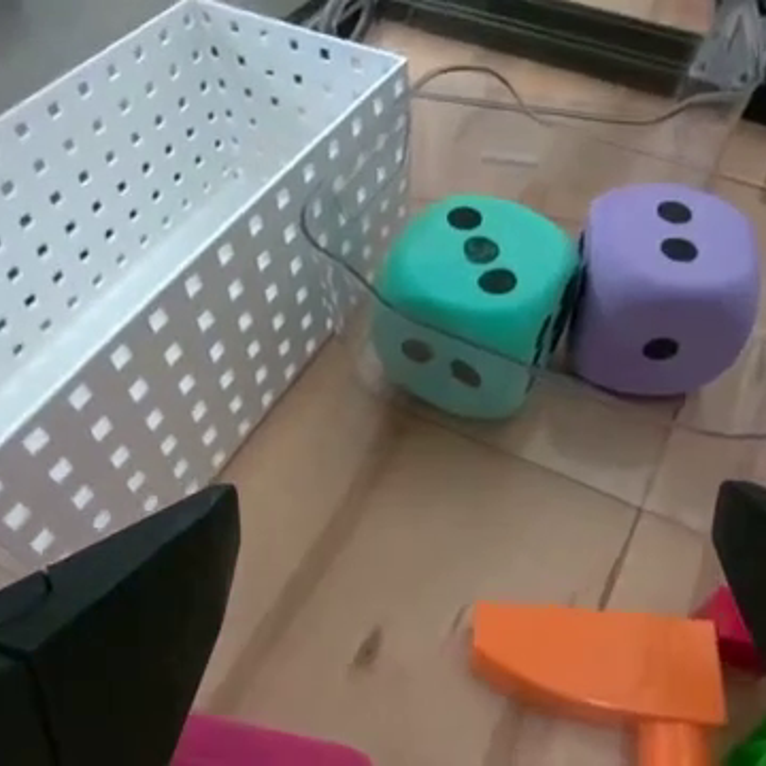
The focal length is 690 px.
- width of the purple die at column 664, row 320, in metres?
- Around 0.079 metres, I'd say.
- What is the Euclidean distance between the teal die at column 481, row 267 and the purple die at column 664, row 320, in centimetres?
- About 9.1 centimetres, straight-line.
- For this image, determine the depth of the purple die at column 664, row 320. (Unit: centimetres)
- Approximately 32.5 centimetres.
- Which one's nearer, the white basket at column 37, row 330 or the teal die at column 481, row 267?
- The teal die is nearer the lens.
